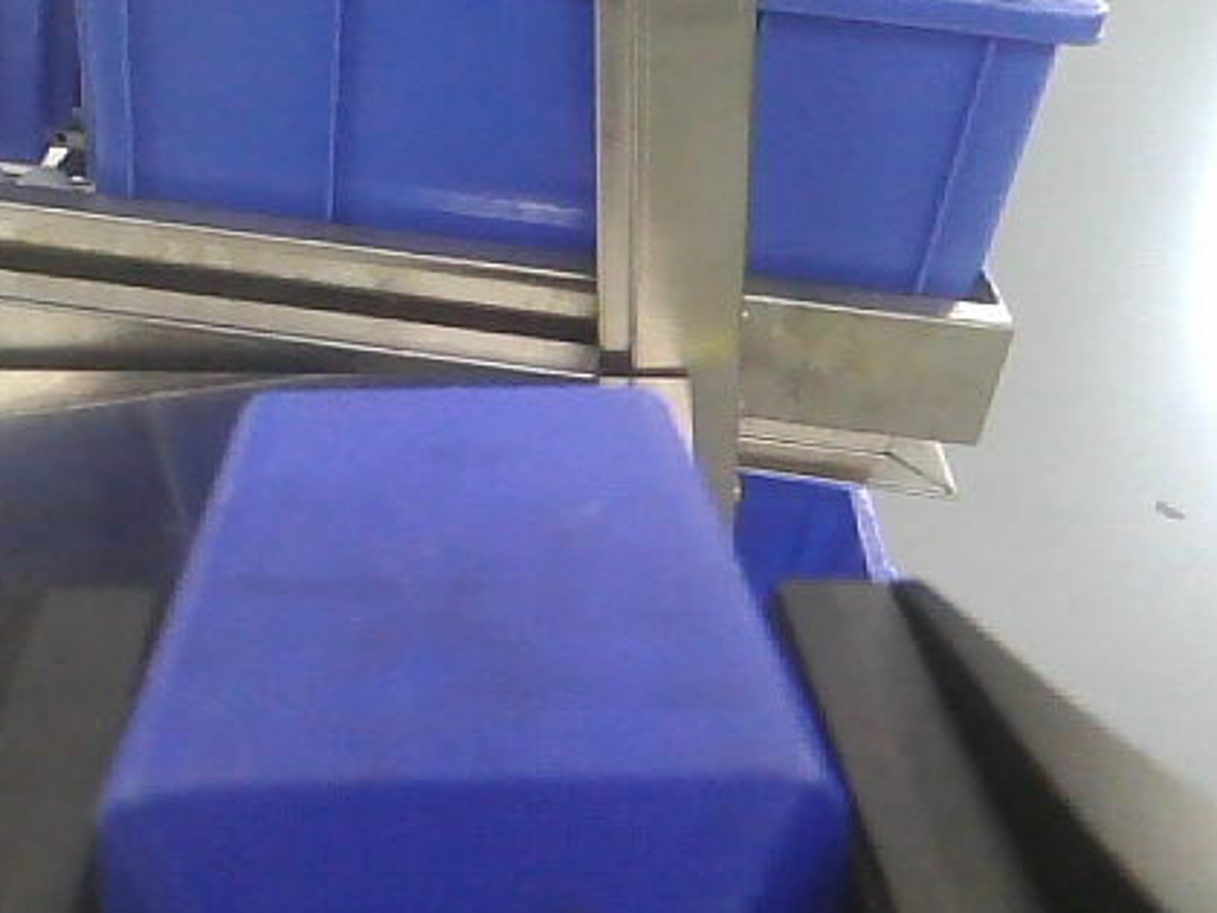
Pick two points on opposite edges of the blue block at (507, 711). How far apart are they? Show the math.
True span: about 3.9 cm
Edges: (137, 711), (809, 711)
Span in the image = 809 - 137 = 672 px
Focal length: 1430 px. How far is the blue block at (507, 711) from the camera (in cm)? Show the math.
Depth = focal length * true span / span in the image = 1430 * 3.9 / 672 = 8.3 cm
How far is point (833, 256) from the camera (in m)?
0.69
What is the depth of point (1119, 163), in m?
2.57
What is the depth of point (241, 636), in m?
0.09
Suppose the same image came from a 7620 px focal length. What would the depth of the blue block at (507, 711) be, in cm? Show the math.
Depth = focal length * true span / span in the image = 7620 * 3.9 / 672 = 44.2 cm
